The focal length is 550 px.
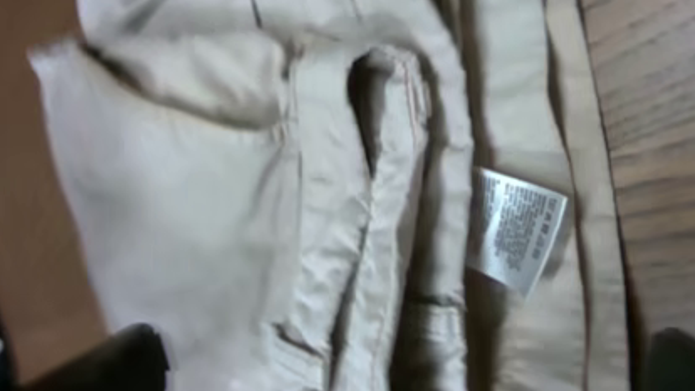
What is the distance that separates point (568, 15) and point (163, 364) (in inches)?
6.24

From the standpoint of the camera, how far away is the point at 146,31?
27.8 cm

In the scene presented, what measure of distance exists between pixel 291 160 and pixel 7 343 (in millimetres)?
548

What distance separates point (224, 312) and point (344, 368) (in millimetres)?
85

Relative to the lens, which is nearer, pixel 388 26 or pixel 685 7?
pixel 685 7

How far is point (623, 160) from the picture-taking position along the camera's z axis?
0.174 m

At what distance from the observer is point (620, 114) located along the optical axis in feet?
0.562

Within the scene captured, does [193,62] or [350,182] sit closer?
[350,182]

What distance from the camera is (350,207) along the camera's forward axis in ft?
0.700

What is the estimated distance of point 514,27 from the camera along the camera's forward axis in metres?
0.188

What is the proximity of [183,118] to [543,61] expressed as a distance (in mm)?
155

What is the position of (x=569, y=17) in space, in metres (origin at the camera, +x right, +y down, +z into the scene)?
(0.076, -0.061, 0.175)

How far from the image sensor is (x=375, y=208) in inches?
8.07

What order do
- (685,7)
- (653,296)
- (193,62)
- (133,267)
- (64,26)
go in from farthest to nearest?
(64,26)
(133,267)
(193,62)
(653,296)
(685,7)

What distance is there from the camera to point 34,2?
43.4 cm

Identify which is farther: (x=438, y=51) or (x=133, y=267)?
(x=133, y=267)

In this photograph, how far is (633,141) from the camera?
0.559ft

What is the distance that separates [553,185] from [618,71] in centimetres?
4.6

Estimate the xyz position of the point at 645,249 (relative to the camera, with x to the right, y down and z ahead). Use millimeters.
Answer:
(101, 18, 175)

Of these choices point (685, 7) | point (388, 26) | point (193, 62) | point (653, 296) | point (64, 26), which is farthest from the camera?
point (64, 26)

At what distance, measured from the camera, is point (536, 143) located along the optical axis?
0.191m

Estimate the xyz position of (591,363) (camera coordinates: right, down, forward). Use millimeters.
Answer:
(90, 62, 197)

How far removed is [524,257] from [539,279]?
1.2 cm
